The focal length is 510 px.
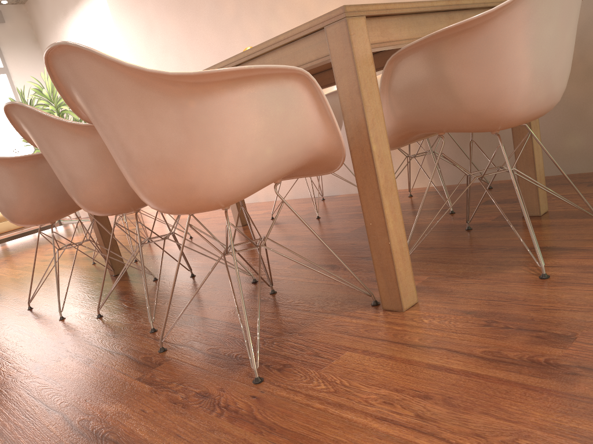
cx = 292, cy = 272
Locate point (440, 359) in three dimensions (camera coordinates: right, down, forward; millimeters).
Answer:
(332, 198, 1145)

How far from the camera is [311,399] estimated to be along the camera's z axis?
111 centimetres

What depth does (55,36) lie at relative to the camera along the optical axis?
7.83m

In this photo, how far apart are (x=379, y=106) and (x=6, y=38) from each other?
29.0 feet

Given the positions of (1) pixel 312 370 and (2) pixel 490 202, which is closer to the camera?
(1) pixel 312 370

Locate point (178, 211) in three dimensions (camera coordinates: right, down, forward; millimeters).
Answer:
(-295, -154, 1320)

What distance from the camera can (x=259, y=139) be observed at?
1.22m

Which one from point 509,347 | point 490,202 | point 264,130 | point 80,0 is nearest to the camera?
point 509,347

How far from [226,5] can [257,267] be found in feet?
8.64

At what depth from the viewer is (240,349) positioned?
1473 mm

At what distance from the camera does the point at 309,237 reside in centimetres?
266

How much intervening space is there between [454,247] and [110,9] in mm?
4787

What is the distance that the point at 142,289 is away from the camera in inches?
97.0

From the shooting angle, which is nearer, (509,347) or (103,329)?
(509,347)

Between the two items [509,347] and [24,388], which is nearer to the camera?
[509,347]

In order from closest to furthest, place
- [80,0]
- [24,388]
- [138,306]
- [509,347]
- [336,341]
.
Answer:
[509,347], [336,341], [24,388], [138,306], [80,0]

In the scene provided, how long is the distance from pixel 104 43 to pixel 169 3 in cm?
293

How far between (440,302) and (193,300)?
103cm

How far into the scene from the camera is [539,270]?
1.50 metres

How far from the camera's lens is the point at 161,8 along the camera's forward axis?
4.55m

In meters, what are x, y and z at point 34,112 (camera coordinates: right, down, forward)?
(-0.84, -0.52, 1.66)

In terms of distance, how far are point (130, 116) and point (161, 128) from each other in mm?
81

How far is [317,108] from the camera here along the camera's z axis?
1.30 m
